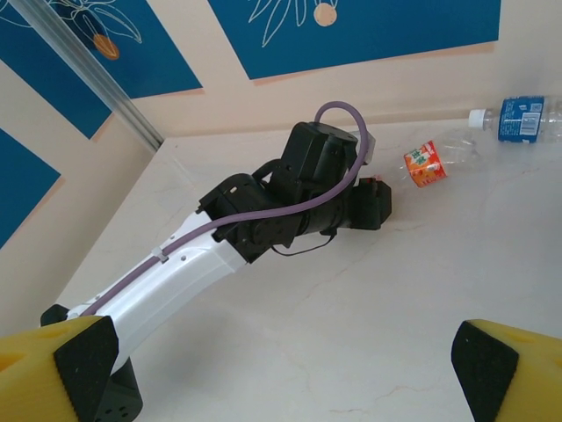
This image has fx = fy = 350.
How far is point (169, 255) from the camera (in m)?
0.329
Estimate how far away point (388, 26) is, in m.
0.500
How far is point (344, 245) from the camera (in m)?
0.522
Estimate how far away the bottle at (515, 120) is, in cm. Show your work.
True size ≈ 6.0 cm
Edge pixels: (515, 98), (515, 141)
Apparent size = 141 - 98 = 43 px
Depth = focal length × true size / apparent size = 350 × 6.0 / 43 = 48.8 cm
